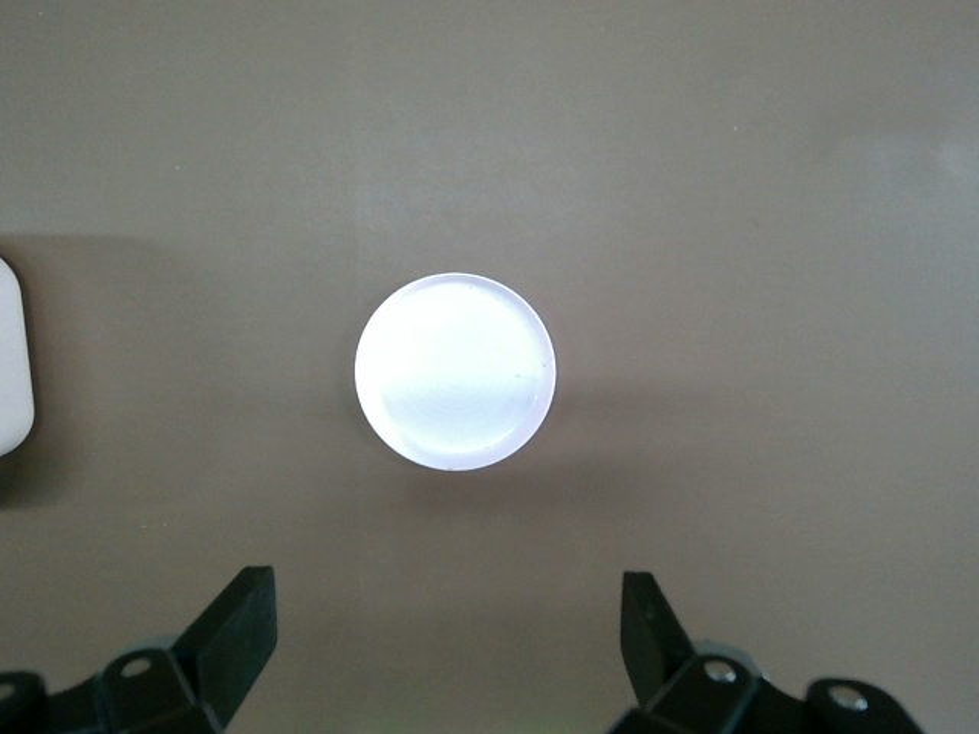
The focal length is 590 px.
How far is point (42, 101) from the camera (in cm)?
51.8
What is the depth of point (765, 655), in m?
0.619
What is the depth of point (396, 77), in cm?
52.5
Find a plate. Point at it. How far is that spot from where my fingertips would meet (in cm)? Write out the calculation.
Where the fingertips would meet: at (454, 585), depth ≈ 16.4 cm
Plate: at (453, 366), depth ≈ 56.4 cm
Ahead = object depth - fingertip depth = 56.4 - 16.4 = 40.0 cm
Right of the fingertips ≈ -2.7 cm
Down from the fingertips ≈ -6.3 cm
Distance = √(ahead² + right² + down²) = √(40.0² + (-2.7)² + (-6.3)²) = 40.6 cm
